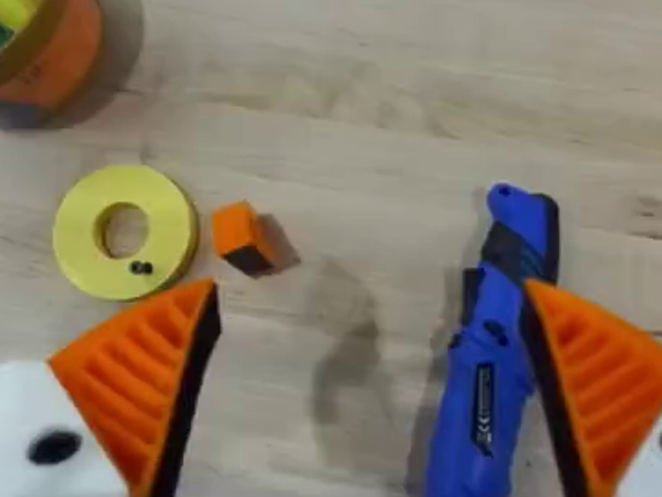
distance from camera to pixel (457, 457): 37cm
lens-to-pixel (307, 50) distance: 46cm
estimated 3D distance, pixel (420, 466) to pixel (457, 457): 5cm
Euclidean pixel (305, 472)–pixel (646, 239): 26cm
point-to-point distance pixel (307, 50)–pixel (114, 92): 13cm
